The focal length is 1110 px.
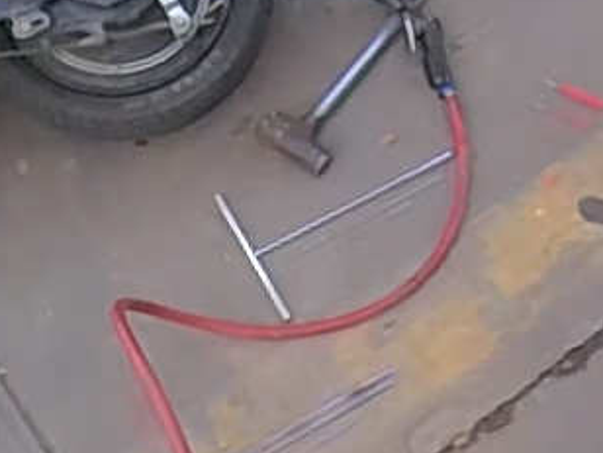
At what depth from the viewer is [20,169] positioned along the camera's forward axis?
1.372 metres

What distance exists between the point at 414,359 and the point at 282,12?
46.8 centimetres

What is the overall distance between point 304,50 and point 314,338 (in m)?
0.365

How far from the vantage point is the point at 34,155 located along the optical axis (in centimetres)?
138.0

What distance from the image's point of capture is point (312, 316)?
1.308 meters

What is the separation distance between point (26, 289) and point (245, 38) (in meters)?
0.392

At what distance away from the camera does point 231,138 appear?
1374 mm

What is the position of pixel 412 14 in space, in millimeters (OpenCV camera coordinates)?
(141, -270, 1418)

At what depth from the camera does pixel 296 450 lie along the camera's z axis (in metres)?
1.260

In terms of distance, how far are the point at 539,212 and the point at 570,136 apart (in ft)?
0.372

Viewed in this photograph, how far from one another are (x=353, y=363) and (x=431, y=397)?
9.9 centimetres

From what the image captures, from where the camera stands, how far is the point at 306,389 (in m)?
1.282

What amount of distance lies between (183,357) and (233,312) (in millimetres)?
80

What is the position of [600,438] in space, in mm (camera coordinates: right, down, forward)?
(345, 245, 1282)

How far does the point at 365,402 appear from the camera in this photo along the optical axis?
50.55 inches

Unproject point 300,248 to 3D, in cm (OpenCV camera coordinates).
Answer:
(-0.1, 2.6, 133.6)

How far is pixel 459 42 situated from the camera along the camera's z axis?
1.468 m

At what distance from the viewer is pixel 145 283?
131.8 cm
